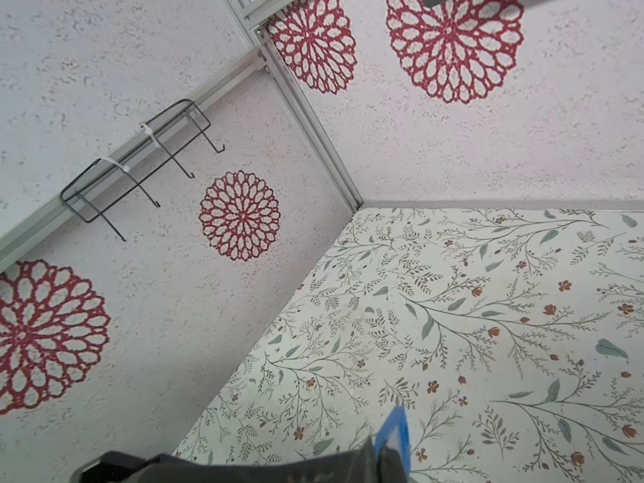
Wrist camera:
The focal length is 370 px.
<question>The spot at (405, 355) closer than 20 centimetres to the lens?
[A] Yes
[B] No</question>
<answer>B</answer>
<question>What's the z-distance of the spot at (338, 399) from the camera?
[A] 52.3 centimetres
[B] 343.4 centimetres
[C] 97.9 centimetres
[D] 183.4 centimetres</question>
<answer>A</answer>
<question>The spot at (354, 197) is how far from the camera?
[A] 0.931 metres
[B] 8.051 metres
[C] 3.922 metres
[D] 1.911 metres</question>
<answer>A</answer>
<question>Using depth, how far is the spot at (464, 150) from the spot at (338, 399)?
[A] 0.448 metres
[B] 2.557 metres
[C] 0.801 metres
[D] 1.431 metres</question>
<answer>A</answer>
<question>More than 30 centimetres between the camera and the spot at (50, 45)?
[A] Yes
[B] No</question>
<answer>A</answer>
